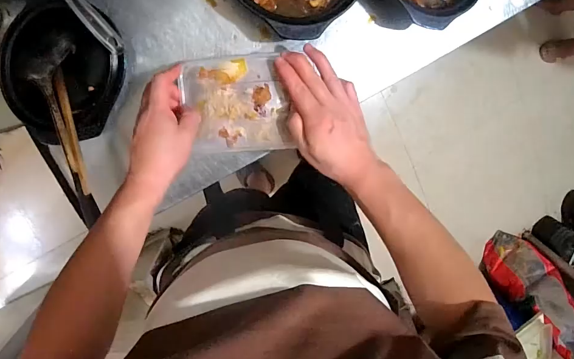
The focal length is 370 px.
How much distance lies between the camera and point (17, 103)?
0.37 metres

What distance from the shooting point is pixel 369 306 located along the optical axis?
1.067 feet

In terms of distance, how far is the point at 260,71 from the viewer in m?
0.42

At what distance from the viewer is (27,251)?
131.5 centimetres

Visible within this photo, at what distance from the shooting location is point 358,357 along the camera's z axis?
0.28m

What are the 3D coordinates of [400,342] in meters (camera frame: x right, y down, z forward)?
(0.107, 0.145, 0.304)

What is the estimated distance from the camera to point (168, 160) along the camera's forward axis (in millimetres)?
364

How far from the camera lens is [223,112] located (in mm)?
425

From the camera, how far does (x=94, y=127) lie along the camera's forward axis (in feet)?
1.44

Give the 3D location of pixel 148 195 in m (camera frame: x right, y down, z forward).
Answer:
(-0.136, 0.017, 0.350)

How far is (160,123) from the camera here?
361 millimetres

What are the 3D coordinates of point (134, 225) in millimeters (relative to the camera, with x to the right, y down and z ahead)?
(-146, 46, 340)
